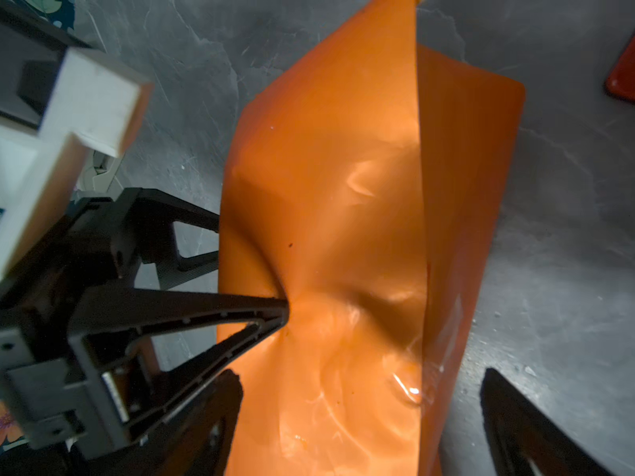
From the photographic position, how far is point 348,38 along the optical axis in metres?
0.086

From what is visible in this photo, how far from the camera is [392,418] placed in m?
0.110

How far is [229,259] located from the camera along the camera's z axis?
0.168 meters

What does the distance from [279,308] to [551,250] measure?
15.0 centimetres

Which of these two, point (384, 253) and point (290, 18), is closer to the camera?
point (384, 253)

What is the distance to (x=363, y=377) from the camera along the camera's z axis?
11.8 centimetres

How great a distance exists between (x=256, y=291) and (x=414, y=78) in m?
0.129

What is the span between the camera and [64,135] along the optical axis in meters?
0.107

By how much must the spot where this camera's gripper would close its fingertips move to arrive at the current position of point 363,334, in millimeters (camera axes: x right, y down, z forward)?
(8, -9, 21)

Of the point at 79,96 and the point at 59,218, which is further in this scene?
the point at 59,218

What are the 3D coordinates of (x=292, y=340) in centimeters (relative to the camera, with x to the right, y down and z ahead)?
(-1.2, 5.2, 14.9)

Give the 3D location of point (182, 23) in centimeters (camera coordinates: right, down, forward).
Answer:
(-14.5, -21.9, 30.8)

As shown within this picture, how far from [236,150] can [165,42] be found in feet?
0.895

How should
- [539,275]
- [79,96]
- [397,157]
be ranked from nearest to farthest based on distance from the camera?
[397,157] < [79,96] < [539,275]

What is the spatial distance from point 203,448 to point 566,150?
19.9 centimetres

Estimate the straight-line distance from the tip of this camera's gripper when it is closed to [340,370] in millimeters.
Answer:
33

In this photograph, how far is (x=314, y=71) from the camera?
101 mm

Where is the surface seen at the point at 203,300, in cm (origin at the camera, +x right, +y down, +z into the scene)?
(-5.0, 2.6, 12.8)

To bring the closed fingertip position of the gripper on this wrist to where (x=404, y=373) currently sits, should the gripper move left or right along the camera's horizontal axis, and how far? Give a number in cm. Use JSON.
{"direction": "right", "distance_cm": 2.3}

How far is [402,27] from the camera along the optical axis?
0.071 metres

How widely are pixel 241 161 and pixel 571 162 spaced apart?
0.570 ft

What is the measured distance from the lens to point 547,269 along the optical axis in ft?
0.433

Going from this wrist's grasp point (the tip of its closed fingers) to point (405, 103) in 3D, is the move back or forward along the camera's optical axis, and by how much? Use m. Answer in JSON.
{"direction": "back", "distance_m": 0.019}

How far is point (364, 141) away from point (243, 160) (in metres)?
0.078

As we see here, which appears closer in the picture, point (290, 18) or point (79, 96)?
point (79, 96)

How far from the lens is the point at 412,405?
0.105 m

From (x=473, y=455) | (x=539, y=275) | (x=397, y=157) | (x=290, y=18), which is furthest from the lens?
(x=290, y=18)
